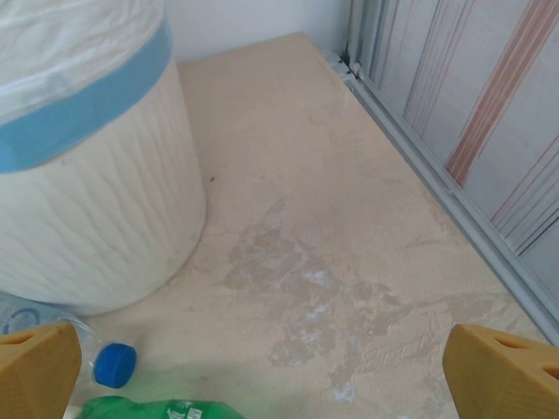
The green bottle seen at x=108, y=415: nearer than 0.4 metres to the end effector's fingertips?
yes
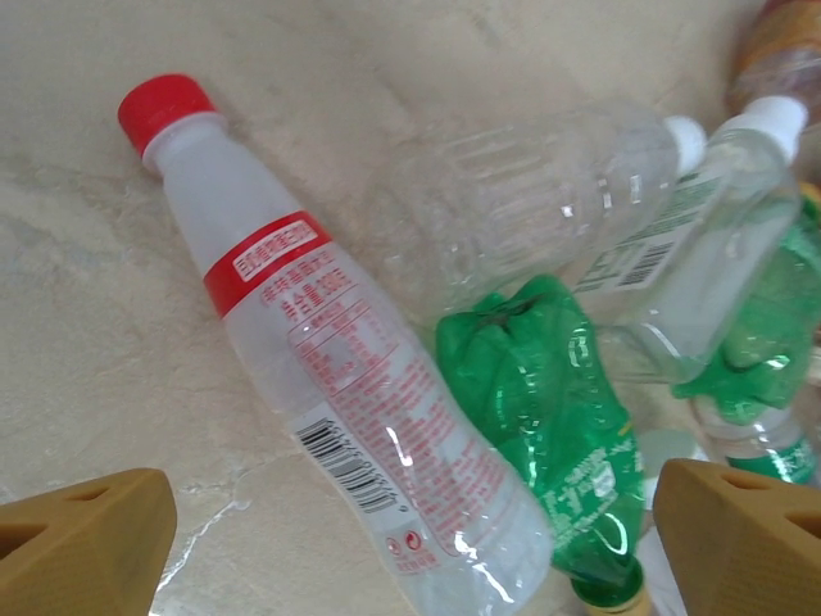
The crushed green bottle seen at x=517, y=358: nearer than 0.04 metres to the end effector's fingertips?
no
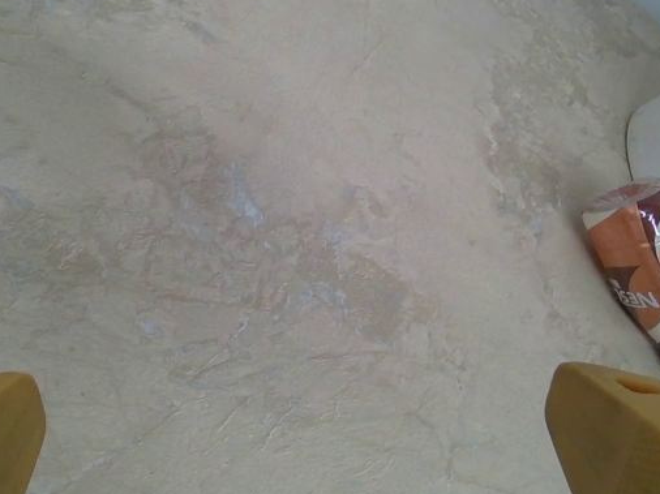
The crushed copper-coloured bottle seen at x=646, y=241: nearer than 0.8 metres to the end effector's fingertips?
yes
